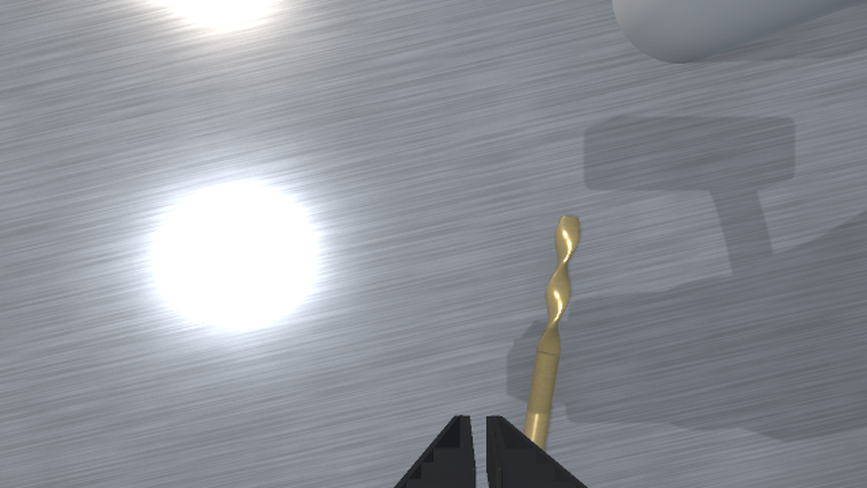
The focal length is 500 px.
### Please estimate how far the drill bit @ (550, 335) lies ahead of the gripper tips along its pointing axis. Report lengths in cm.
About 4.9 centimeters

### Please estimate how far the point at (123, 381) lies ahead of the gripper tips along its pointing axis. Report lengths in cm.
About 5.1 centimeters

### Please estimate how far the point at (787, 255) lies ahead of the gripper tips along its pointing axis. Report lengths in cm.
About 6.0 centimeters

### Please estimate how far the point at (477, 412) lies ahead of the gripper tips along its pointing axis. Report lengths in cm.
About 5.6 centimeters

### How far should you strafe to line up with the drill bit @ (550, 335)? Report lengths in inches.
Right: 1.3 inches

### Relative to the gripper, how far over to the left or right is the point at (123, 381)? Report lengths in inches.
Left: 5.6 inches

